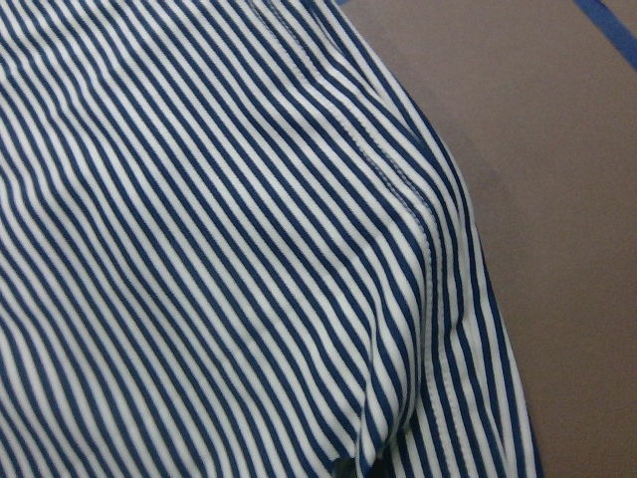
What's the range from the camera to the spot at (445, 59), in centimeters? Approximately 20.7 centimeters.
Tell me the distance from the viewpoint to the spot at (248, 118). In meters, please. Approximately 0.197 meters.
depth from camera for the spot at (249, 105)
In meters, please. Approximately 0.198 meters.
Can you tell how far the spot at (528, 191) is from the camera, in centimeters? Approximately 18.8 centimeters.
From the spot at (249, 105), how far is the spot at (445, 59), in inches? Approximately 3.6 inches.
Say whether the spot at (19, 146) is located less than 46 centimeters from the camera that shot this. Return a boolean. True
